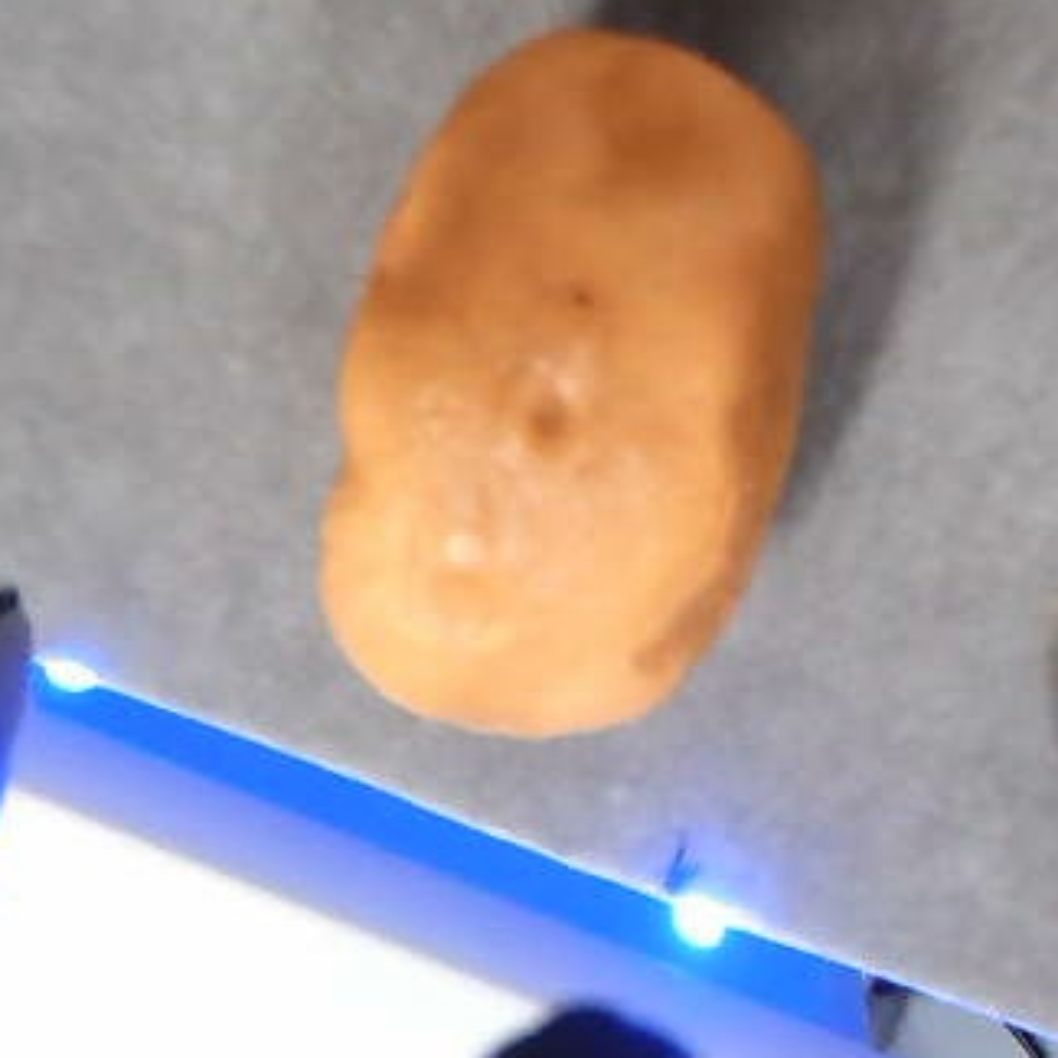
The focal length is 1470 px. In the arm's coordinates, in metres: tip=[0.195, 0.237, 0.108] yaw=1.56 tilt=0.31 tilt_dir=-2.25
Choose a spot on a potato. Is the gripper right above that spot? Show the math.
Potato: at (576, 390)
Spot straight below the gripper: (666, 552)
Gap right in the image ~ -0.010 m
Gap up in the image ~ 0.018 m
Image right, in the arm's axes = (cos(yaw), sin(yaw)) = (cos(1.56), sin(1.56)) = (0.011, 1.000)
Image up, in the arm's axes = (-sin(yaw), cos(yaw)) = (-1.000, 0.011)
Move = gap right * image right + gap up * image up = -0.010 * (0.011, 1.000) + 0.018 * (-1.000, 0.011) = (-0.018, -0.010) m
Goal = tip + move = (0.195, 0.237) + (-0.018, -0.010) = (0.177, 0.227) m
Length of the move = sqrt((-0.018)**2 + (-0.010)**2) = 0.021 m
Lined up (within 0.02 m)? 0.021 >= 0.02, so no
